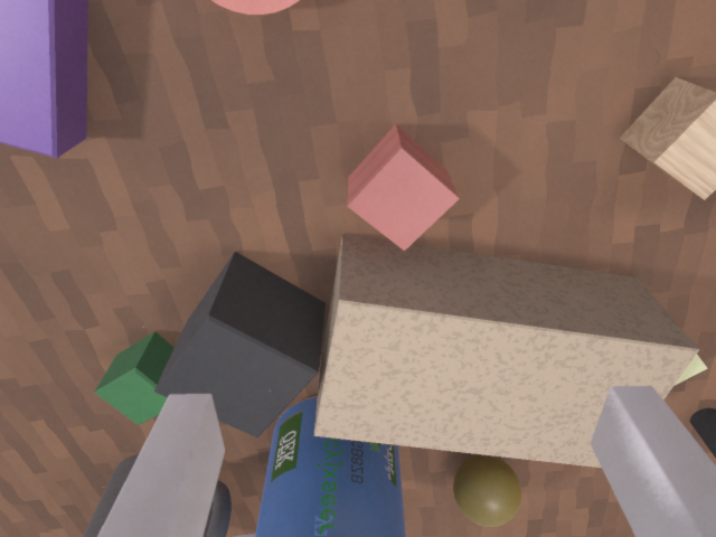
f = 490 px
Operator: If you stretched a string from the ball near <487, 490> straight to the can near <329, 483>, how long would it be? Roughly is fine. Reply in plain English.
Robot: Measured point to point, the ball near <487, 490> and the can near <329, 483> are 4 in apart.
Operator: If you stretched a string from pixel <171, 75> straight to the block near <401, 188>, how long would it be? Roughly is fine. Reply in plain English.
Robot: Measured point to point, pixel <171, 75> and the block near <401, 188> are 4 in apart.
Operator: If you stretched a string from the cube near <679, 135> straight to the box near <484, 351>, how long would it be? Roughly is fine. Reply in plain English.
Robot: Measured point to point, the cube near <679, 135> and the box near <484, 351> are 4 in apart.
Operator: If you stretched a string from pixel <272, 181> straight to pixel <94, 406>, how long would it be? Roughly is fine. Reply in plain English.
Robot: Measured point to point, pixel <272, 181> and pixel <94, 406> are 7 in apart.
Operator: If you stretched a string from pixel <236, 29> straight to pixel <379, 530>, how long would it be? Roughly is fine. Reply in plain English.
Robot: Measured point to point, pixel <236, 29> and pixel <379, 530> are 8 in apart.
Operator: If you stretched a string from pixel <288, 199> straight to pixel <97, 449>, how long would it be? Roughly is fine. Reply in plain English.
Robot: Measured point to point, pixel <288, 199> and pixel <97, 449> are 8 in apart.
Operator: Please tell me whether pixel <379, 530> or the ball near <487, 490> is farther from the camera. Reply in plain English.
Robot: Of pixel <379, 530> and the ball near <487, 490>, the one farther from the camera is the ball near <487, 490>.
